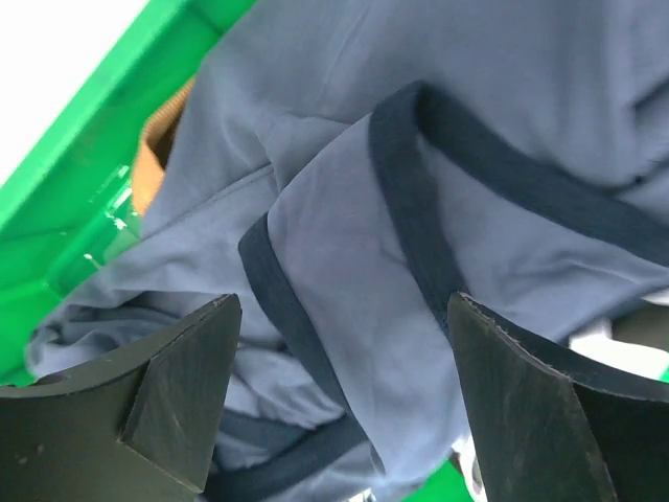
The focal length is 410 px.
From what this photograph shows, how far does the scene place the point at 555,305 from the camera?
148 millimetres

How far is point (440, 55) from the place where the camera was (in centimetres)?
13.3

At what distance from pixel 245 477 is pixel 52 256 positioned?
14.9cm

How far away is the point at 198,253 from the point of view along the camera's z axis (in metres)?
0.187

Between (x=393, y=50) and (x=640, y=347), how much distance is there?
14.5cm

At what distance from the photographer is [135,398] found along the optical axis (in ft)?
0.246

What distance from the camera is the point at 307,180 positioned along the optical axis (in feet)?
0.477

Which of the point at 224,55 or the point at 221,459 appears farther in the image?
the point at 221,459

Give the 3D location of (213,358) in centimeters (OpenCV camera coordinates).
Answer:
(-3.6, 3.1, 11.7)

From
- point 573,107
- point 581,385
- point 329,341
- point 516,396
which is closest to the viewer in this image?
point 581,385

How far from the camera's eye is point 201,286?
18.8 cm

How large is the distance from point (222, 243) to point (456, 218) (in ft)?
0.345

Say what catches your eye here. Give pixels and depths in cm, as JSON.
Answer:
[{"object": "green bin", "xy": [63, 157], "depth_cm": 15.4}]

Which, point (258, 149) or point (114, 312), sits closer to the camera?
point (258, 149)

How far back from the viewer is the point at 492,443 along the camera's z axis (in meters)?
0.102

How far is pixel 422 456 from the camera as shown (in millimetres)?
165

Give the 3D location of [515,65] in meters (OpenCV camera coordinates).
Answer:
(0.056, -0.059, 0.128)

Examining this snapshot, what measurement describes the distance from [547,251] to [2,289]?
0.245m
